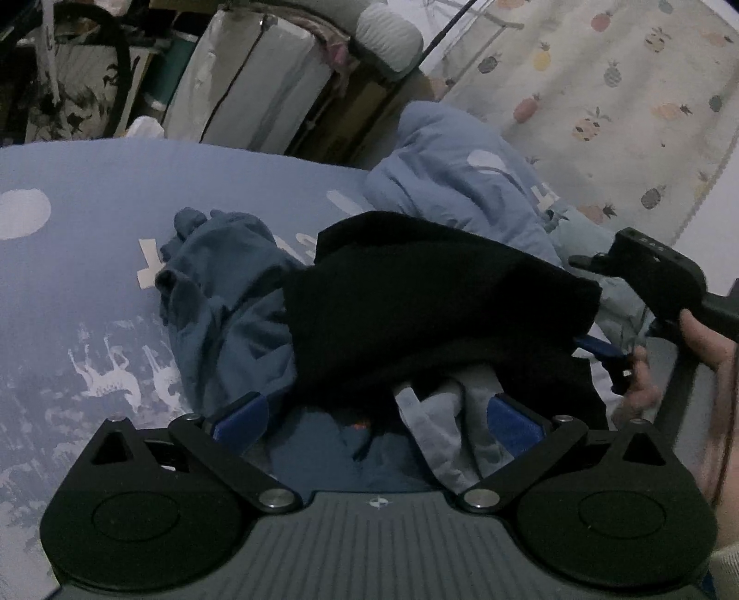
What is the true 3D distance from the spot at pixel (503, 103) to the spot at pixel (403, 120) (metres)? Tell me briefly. Roughly 0.499m in a straight line.
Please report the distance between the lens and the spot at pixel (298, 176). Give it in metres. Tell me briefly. Estimated at 0.654m.
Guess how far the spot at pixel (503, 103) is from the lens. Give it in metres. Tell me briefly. It's roughly 1.059m from the lens.
